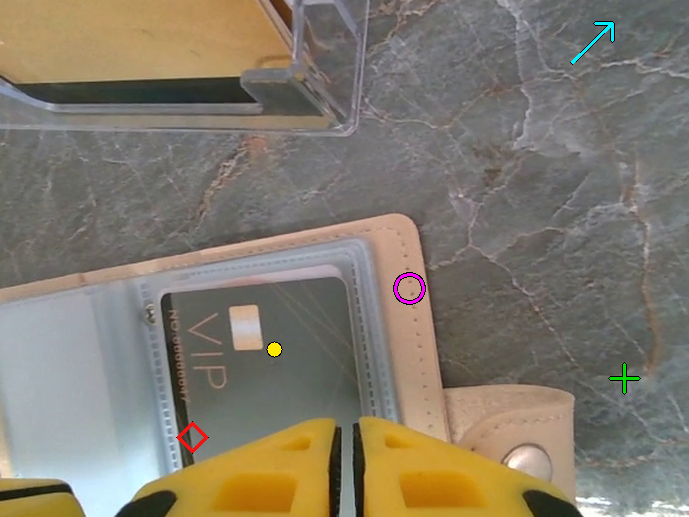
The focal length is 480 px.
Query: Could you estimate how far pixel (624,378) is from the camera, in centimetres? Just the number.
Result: 9.6
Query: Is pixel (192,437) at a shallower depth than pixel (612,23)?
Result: Nope
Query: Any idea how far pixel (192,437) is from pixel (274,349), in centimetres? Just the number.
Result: 3.7
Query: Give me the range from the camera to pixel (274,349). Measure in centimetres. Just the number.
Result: 11.5
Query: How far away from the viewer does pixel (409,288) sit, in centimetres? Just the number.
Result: 10.7
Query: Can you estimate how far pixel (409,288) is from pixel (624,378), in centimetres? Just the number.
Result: 4.8
